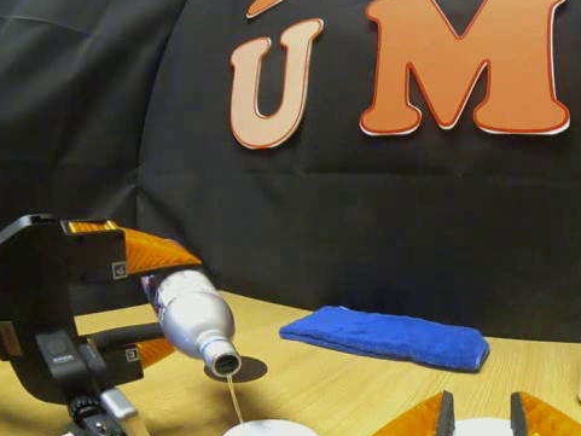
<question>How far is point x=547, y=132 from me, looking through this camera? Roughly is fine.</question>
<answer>45 centimetres</answer>
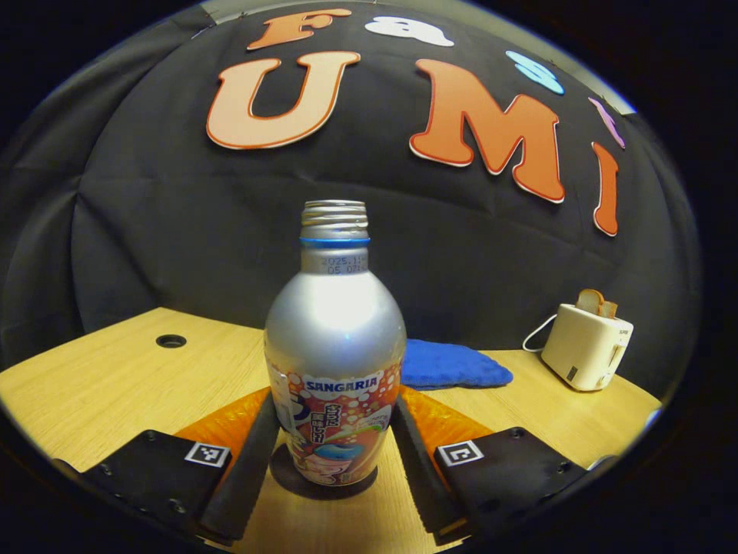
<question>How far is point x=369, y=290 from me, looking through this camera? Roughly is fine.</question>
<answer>10 centimetres</answer>
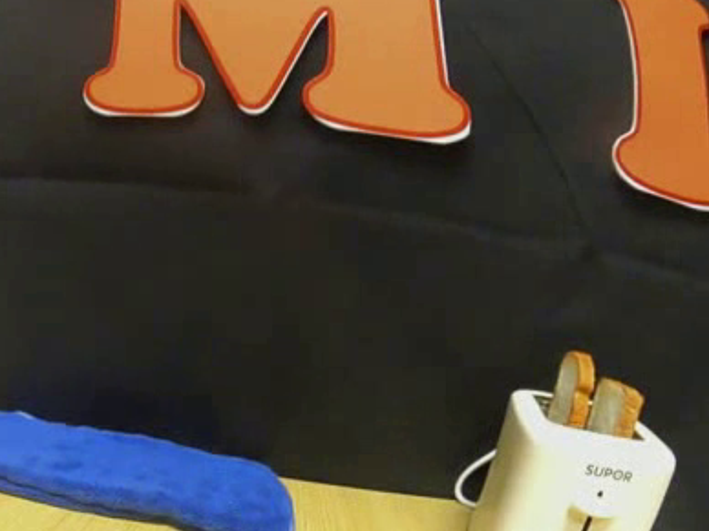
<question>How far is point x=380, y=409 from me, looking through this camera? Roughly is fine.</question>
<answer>56 centimetres</answer>
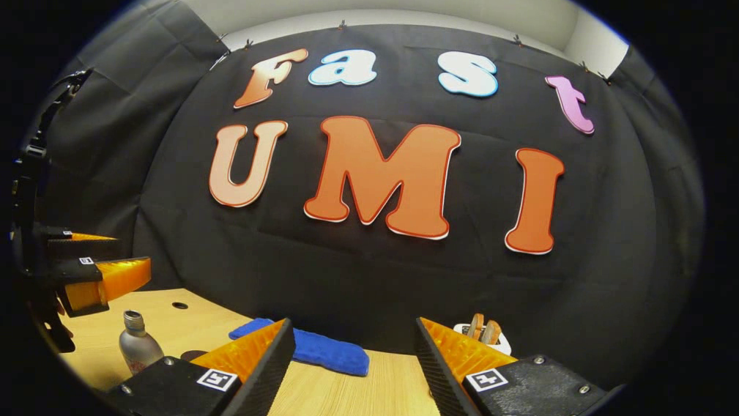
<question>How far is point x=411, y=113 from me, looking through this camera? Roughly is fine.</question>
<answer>57 centimetres</answer>
